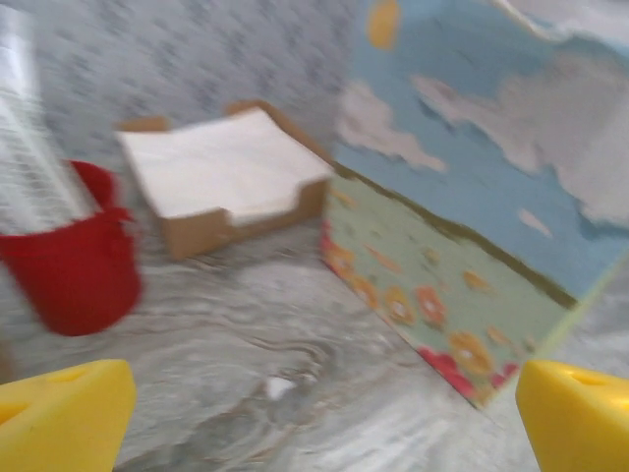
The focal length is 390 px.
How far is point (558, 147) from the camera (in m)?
0.190
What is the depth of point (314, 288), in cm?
39.1
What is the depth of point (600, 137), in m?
0.174
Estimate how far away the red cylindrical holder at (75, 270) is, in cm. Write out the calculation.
Real size ≈ 9.3 cm
Edges: (23, 288), (131, 217)
Size in the image = √((131 - 23)² + (288 - 217)²) = 129 px
Distance from the camera = focal length · real size / size in the image = 390 · 9.3 / 129 = 28.1 cm
